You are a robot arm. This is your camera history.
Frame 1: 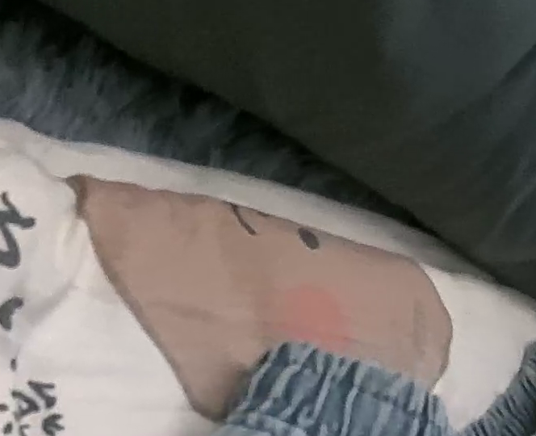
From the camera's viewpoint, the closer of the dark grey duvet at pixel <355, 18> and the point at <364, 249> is the dark grey duvet at pixel <355, 18>.
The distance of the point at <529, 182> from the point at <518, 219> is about 0.029 m.
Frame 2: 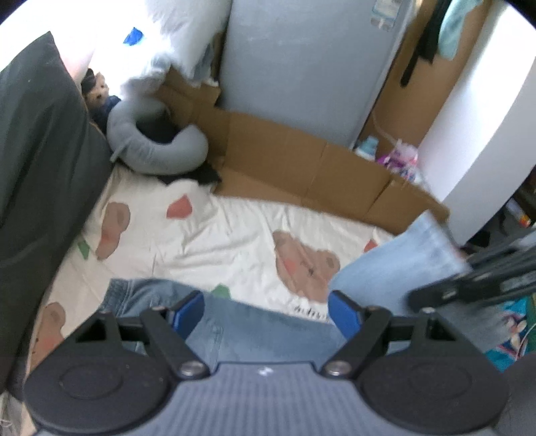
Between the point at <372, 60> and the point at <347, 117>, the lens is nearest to the point at <372, 60>.
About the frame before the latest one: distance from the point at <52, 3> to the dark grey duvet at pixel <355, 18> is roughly 0.105 m
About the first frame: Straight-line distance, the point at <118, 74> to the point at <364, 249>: 0.136 m.
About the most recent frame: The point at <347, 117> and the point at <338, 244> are 0.375 m apart.
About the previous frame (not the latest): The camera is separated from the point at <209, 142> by 0.259 m.
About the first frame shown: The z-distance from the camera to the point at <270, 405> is 0.160 m.
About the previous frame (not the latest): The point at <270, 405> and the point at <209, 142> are 0.133 m apart.
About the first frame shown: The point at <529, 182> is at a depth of 0.285 m.
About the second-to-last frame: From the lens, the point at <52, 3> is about 0.197 m away.
